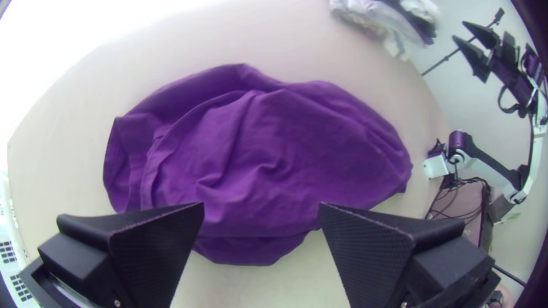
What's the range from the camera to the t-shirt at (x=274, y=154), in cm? 22 cm.
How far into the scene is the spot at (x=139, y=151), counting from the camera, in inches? 9 in.
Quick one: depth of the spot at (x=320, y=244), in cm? 28 cm.
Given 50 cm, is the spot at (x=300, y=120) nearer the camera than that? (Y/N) Y.
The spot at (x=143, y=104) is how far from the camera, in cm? 24 cm.
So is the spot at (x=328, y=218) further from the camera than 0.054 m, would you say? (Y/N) Y.
